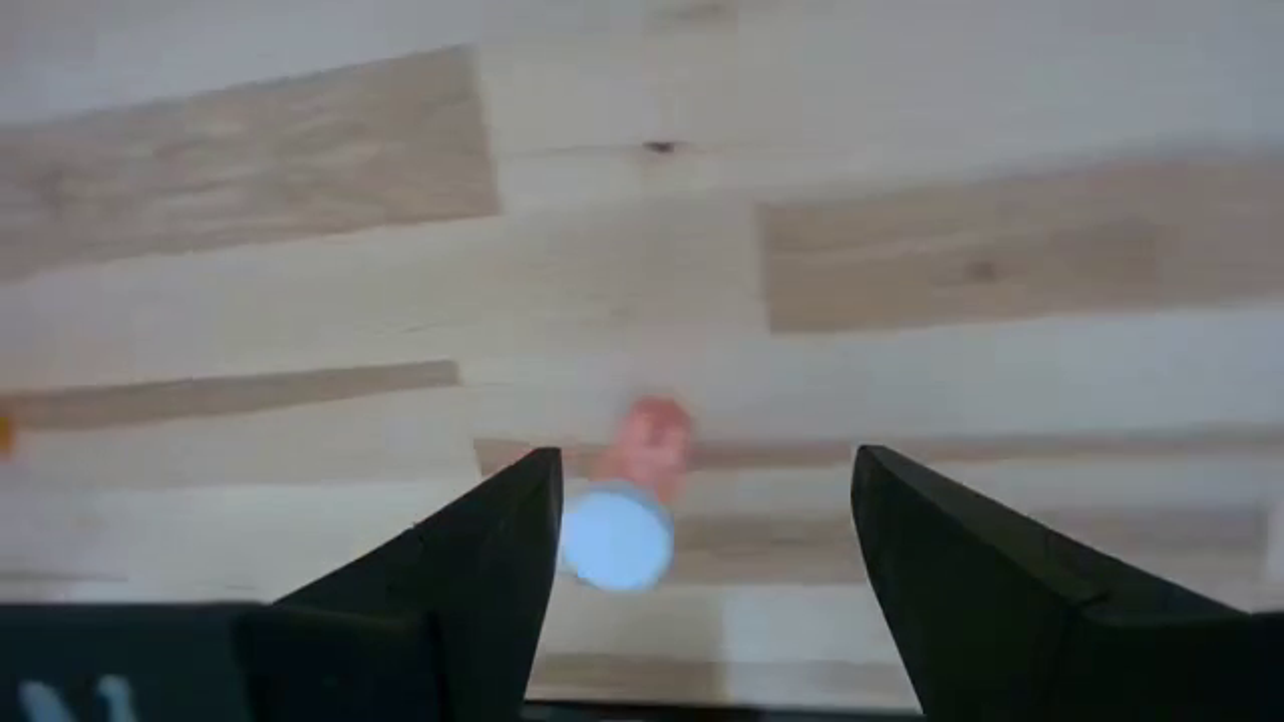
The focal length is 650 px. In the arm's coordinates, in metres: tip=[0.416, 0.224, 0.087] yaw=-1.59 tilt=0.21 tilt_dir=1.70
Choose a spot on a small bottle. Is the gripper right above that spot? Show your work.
Small bottle: at (616, 522)
Spot straight below the gripper: (747, 316)
Gap right in the image ≈ -0.022 m
Gap up in the image ≈ -0.029 m
Image right, in the arm's axes = (cos(yaw), sin(yaw)) = (cos(-1.59), sin(-1.59)) = (-0.019, -1.000)
Image up, in the arm's axes = (-sin(yaw), cos(yaw)) = (1.000, -0.019)
Move = gap right * image right + gap up * image up = -0.022 * (-0.019, -1.000) + (-0.029) * (1.000, -0.019) = (-0.029, 0.023) m
Goal = tip + move = (0.416, 0.224) + (-0.029, 0.023) = (0.387, 0.247) m
Distance to move = sqrt((-0.029)^2 + 0.023^2) = 0.037 m
Lined up (within 0.02 m)? 0.037 >= 0.02, so no
